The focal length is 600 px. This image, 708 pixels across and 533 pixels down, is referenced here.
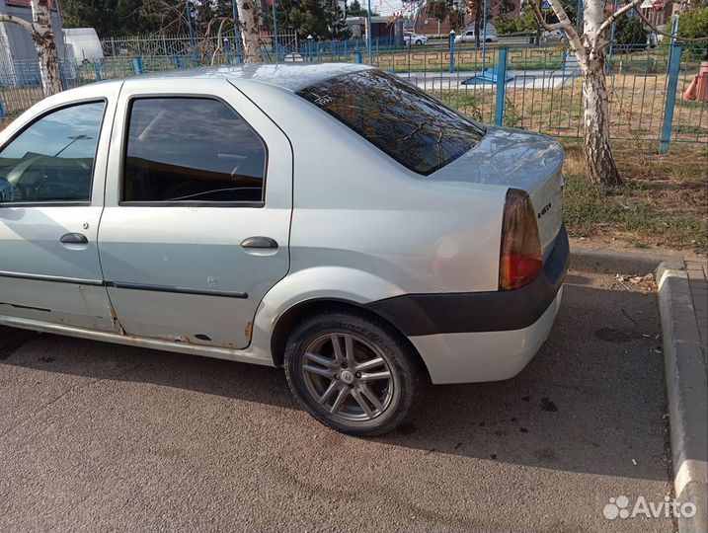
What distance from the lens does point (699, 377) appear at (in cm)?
312

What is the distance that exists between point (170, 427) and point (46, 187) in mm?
1581

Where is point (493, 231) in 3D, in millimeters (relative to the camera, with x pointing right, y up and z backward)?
(589, 148, -2557)

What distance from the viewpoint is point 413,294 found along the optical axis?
2.65m

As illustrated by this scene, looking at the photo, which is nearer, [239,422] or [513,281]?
[513,281]

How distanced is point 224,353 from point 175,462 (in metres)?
0.59

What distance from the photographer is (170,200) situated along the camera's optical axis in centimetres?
312

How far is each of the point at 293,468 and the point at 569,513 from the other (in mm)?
1240

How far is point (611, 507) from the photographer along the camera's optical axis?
2523 mm

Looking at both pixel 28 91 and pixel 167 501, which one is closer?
pixel 167 501

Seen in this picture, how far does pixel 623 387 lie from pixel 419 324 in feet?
4.71

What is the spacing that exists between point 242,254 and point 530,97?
11594 millimetres

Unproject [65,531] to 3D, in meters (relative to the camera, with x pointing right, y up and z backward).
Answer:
(-1.23, -1.13, -2.58)

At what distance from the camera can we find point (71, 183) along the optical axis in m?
3.42

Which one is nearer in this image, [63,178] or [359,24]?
[63,178]

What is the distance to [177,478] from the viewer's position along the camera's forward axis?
285 centimetres

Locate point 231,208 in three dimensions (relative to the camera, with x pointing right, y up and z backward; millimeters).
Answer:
(-595, 281, -2941)

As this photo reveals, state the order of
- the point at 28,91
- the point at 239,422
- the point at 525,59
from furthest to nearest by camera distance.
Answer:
the point at 28,91
the point at 525,59
the point at 239,422

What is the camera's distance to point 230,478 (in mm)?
2838

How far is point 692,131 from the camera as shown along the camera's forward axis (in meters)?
8.64

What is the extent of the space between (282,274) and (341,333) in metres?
0.39

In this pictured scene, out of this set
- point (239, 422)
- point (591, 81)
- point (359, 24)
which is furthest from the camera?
point (359, 24)

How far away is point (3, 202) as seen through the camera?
142 inches
